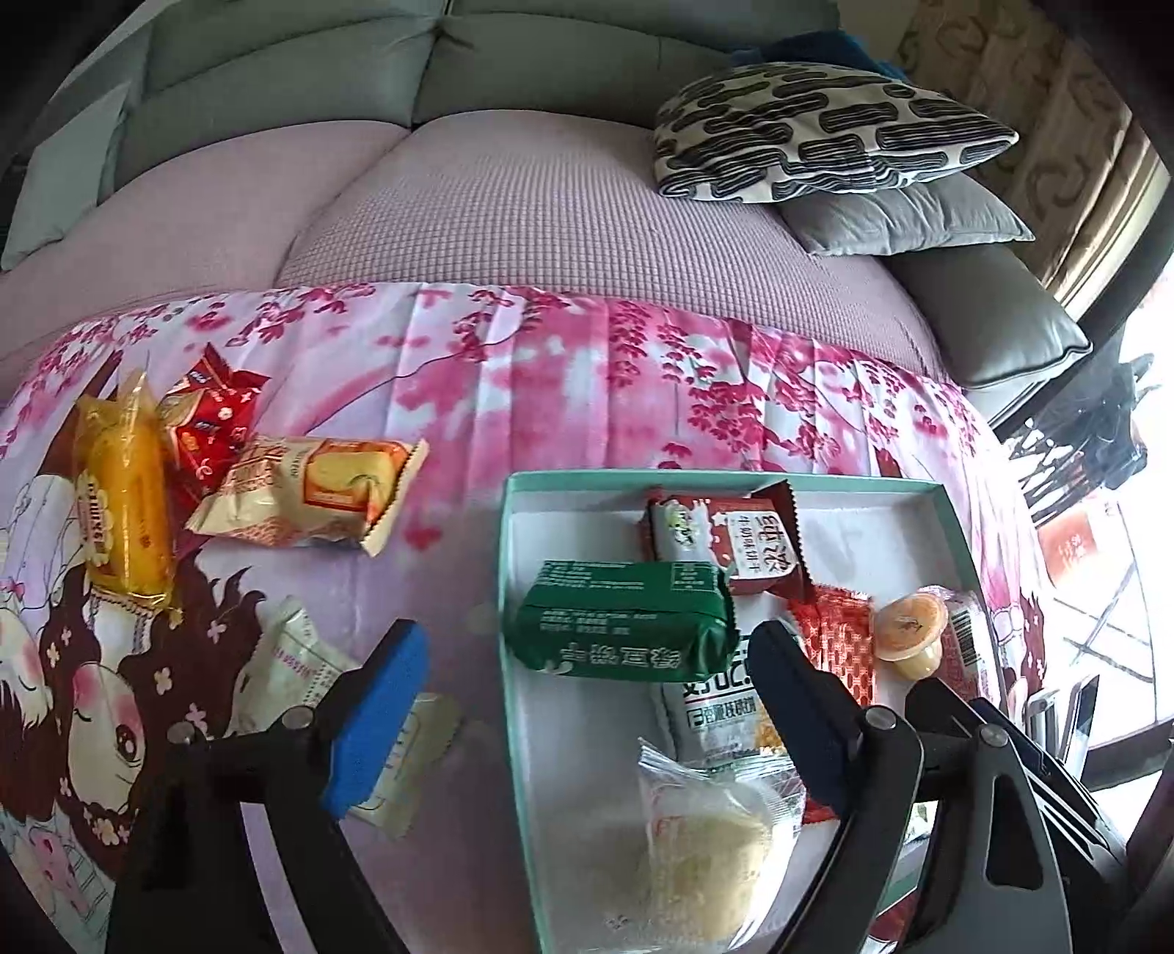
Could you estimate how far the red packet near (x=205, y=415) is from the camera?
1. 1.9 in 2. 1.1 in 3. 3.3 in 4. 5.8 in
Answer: 4. 5.8 in
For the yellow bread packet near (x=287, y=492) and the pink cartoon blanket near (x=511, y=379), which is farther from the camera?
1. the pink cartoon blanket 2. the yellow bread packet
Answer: 1. the pink cartoon blanket
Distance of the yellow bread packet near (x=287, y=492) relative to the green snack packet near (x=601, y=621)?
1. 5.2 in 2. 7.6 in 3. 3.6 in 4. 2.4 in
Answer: 1. 5.2 in
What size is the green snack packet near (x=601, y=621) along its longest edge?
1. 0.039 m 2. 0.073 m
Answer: 2. 0.073 m
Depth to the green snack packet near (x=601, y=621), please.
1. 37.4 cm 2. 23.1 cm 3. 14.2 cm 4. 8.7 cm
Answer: 3. 14.2 cm
